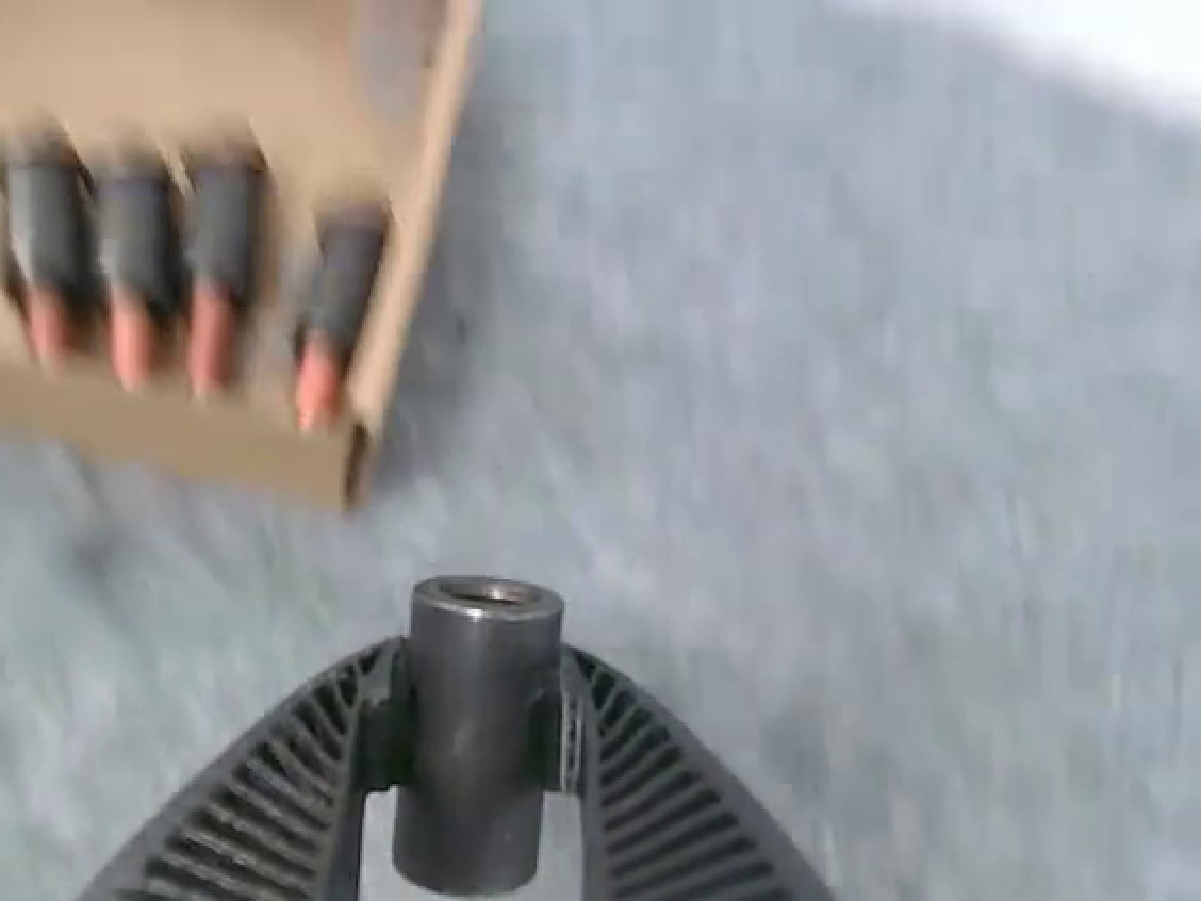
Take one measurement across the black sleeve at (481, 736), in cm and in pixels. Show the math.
Real size ≈ 1.8 cm
Edge pixels: (415, 732), (557, 741)
Size in the image = √((557 - 415)² + (741 - 732)²) = 142 px
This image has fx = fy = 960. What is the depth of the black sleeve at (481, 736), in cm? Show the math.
Distance from the camera = focal length × real size / size in the image = 960 × 1.8 / 142 = 12.2 cm
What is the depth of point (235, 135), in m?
0.280
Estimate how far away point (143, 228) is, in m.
0.233
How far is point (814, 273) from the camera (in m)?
0.301
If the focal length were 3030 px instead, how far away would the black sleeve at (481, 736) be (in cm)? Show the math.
Distance from the camera = focal length × real size / size in the image = 3030 × 1.8 / 142 = 38.4 cm
